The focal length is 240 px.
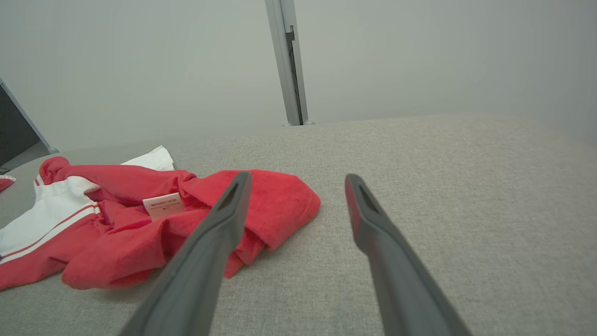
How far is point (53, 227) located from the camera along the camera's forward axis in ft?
0.783

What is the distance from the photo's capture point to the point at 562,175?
225mm

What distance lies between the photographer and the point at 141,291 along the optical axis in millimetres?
188

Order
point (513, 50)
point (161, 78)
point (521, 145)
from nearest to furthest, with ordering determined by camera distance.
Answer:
1. point (521, 145)
2. point (513, 50)
3. point (161, 78)

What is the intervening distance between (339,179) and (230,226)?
194 mm

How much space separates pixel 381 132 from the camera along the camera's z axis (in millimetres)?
352

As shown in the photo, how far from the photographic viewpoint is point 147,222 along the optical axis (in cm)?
19.3

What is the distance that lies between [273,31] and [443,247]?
602 millimetres

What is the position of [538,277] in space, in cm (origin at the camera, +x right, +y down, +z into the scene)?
(16.3, 7.5, 15.2)

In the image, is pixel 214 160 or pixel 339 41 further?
pixel 339 41

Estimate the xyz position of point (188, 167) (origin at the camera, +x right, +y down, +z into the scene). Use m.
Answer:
(-0.153, -0.001, 0.335)

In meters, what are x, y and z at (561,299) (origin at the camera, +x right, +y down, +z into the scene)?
(0.167, 0.084, 0.138)

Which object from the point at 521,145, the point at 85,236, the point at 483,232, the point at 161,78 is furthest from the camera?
the point at 161,78

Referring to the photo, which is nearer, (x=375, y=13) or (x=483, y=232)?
(x=483, y=232)

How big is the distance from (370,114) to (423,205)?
50.8 centimetres

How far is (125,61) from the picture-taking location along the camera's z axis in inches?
26.75

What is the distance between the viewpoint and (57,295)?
19.4cm

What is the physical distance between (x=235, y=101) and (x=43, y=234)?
1.791 ft

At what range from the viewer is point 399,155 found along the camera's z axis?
28.9 centimetres

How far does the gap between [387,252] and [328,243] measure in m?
0.133

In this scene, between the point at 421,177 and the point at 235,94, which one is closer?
the point at 421,177

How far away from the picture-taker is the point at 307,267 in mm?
184

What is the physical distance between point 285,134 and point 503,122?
32.5 cm
